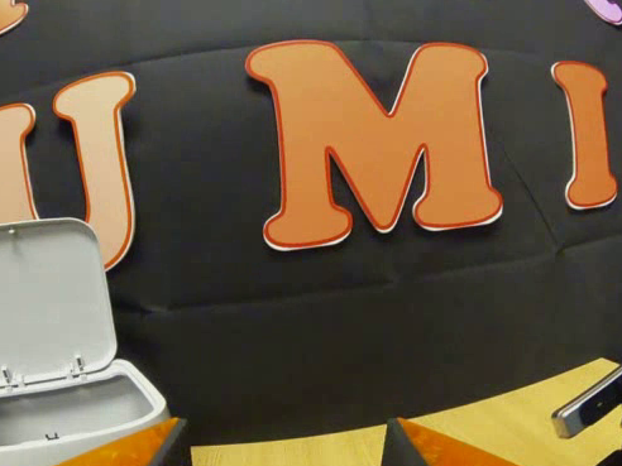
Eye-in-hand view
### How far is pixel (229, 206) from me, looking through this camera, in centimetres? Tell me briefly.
Pixel (229, 206) lies at roughly 55.5 cm from the camera.

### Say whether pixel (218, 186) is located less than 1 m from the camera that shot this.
yes

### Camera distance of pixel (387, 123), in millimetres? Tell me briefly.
From the viewpoint of this photo, pixel (387, 123) is 565 mm away.

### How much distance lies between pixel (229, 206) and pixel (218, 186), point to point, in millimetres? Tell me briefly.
The 3D distance between pixel (229, 206) and pixel (218, 186) comes to 36 mm.

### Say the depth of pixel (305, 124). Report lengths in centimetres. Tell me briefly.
From the viewpoint of this photo, pixel (305, 124) is 54.9 cm away.

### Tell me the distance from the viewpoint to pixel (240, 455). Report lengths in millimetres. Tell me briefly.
The distance from the camera to pixel (240, 455) is 621 mm.

